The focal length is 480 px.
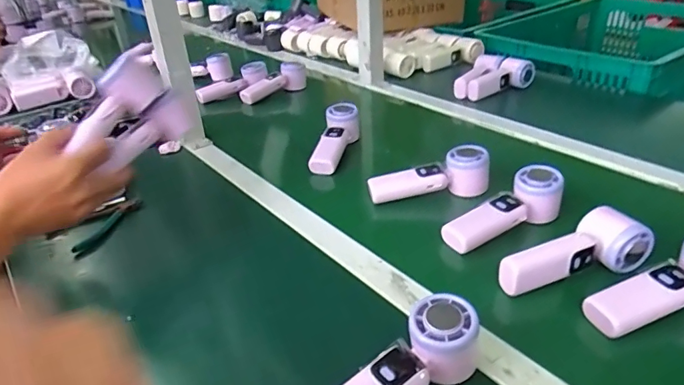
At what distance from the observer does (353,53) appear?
1267 mm

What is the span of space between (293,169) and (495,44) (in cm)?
88.4

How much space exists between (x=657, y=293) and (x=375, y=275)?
0.888ft

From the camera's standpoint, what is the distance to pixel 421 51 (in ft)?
3.953

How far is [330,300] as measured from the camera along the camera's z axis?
0.745m

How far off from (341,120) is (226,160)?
0.686 feet

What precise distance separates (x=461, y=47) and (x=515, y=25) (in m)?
0.289

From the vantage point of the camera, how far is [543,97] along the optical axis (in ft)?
3.439

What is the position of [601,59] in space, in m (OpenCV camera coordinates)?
(0.558, -0.286, 1.034)

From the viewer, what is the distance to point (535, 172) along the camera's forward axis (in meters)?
0.611

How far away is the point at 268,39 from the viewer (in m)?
1.445

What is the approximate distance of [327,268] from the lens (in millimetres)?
740

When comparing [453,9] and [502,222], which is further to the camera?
[453,9]

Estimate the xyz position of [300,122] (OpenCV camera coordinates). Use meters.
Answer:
(-0.147, -0.246, 1.697)

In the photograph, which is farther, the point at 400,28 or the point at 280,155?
the point at 280,155

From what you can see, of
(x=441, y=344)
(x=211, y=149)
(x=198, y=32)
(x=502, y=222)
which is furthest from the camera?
(x=198, y=32)

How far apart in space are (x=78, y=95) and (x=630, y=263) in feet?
3.748

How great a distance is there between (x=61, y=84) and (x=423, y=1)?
3.019ft

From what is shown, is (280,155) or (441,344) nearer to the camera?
(441,344)

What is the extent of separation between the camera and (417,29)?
51.76 inches

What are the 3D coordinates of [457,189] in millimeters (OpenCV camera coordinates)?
(162, -4, 672)

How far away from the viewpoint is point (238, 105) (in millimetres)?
1105

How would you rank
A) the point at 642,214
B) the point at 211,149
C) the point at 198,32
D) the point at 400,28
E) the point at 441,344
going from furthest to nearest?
the point at 198,32 → the point at 400,28 → the point at 211,149 → the point at 642,214 → the point at 441,344
